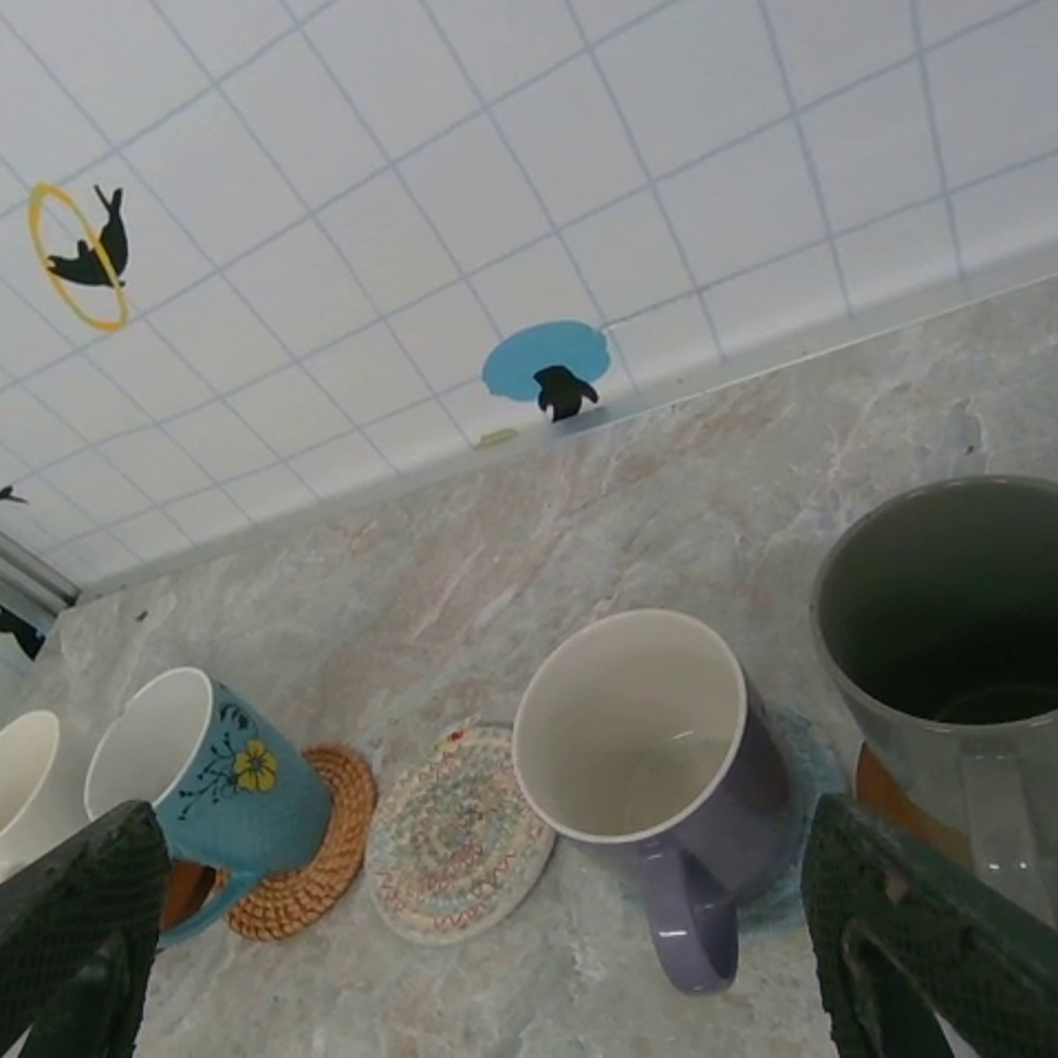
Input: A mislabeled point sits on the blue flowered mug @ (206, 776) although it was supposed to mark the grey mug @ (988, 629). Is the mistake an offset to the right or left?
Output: left
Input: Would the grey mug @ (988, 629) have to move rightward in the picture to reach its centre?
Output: no
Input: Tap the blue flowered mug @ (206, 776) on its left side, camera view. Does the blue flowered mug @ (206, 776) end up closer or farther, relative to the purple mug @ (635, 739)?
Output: closer
